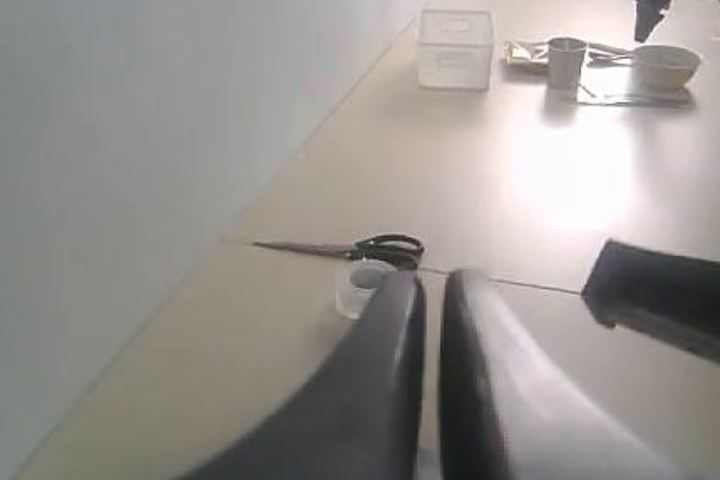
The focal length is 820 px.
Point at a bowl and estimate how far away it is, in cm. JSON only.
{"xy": [667, 69], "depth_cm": 142.3}
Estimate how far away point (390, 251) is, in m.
0.94
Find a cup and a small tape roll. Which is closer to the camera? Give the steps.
Cup: pixel (568, 61), depth ≈ 141.1 cm
Small tape roll: pixel (354, 290), depth ≈ 84.2 cm
Depths: 84.2 < 141.1
Closer to the camera: small tape roll
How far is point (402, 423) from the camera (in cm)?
7.5
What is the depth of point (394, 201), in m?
1.07
